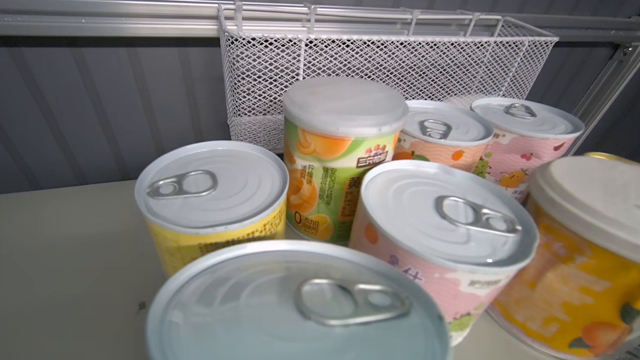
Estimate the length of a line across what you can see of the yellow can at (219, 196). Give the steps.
True size: about 7.0 cm
Edges: (145, 222), (287, 174)
Size in the image = sqrt((287 - 145)^2 + (222 - 174)^2) = 150 px
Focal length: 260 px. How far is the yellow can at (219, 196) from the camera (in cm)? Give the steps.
Distance from the camera = focal length * true size / size in the image = 260 * 7.0 / 150 = 12.1 cm
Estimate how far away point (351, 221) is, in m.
0.168
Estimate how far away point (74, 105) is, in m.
0.313
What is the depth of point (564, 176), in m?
0.116
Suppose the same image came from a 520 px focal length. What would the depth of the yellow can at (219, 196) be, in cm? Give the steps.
Distance from the camera = focal length * true size / size in the image = 520 * 7.0 / 150 = 24.3 cm
